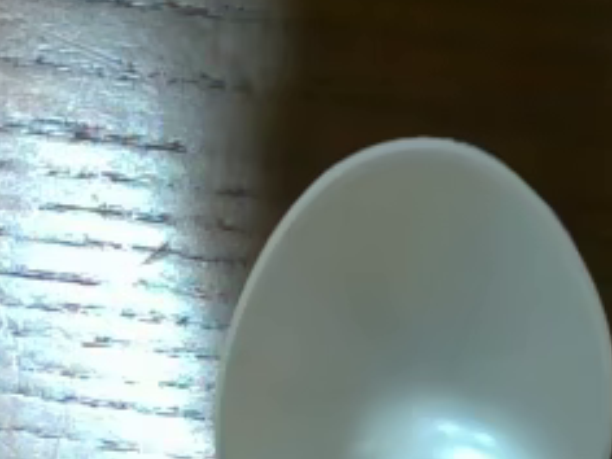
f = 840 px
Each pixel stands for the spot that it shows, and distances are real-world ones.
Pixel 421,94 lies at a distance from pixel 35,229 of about 4 cm.
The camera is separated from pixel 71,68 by 8 cm.
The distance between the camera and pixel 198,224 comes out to 8 cm.
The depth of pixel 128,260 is 8 cm.
